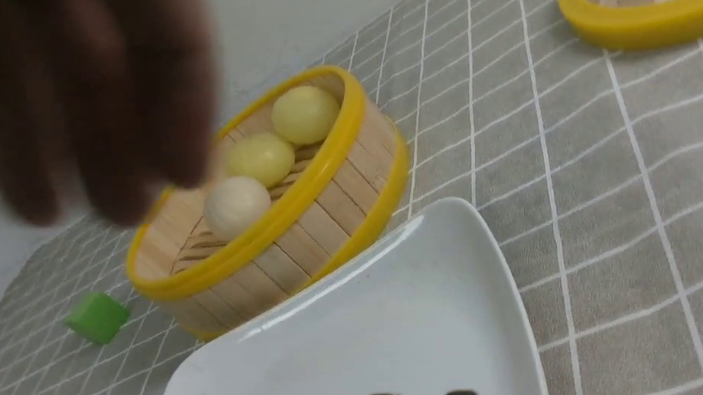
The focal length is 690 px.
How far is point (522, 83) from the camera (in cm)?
47.8
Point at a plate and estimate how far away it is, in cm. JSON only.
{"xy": [406, 327], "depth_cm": 37.0}
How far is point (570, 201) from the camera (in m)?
0.36
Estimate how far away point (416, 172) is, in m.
0.49
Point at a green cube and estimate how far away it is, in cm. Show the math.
Position in the image: (96, 319)
Edge pixels: (78, 303), (116, 332)
Size in the image = sqrt((116 - 78)^2 + (332 - 303)^2) = 48 px
Real size: about 4.2 cm
Distance = focal length * real size / size in the image = 690 * 4.2 / 48 = 60.4 cm
